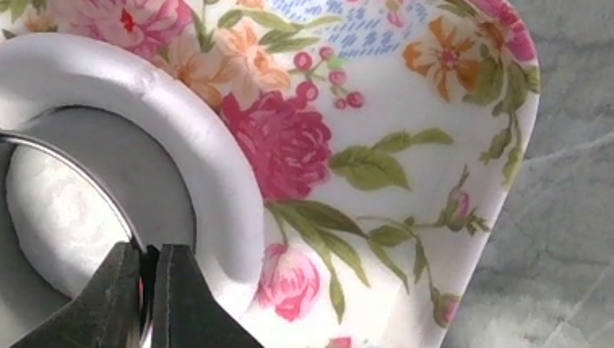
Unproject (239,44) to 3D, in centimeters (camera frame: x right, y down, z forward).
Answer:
(-1.5, -2.8, 15.1)

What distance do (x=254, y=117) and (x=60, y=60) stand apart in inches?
1.75

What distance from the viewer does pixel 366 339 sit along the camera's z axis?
168 millimetres

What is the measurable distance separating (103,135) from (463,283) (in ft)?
0.261

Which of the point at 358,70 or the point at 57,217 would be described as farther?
the point at 57,217

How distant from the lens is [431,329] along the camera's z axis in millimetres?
149

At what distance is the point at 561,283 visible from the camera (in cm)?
15.5

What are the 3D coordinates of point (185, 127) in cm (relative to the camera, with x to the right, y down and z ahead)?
(-2.6, -1.0, 14.8)

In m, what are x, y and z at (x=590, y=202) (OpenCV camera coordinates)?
(0.054, 0.005, 0.147)

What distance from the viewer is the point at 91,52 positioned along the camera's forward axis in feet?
0.481

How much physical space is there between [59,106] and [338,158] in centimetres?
6.6

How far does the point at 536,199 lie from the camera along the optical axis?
0.150m

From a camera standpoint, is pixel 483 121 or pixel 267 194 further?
pixel 267 194

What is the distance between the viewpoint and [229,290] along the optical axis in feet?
0.515

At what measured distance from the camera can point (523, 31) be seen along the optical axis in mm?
129

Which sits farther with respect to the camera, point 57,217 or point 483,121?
point 57,217

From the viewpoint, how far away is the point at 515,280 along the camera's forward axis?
157mm

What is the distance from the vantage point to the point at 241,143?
15.9 centimetres

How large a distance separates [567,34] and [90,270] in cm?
11.7

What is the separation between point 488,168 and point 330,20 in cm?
4.2
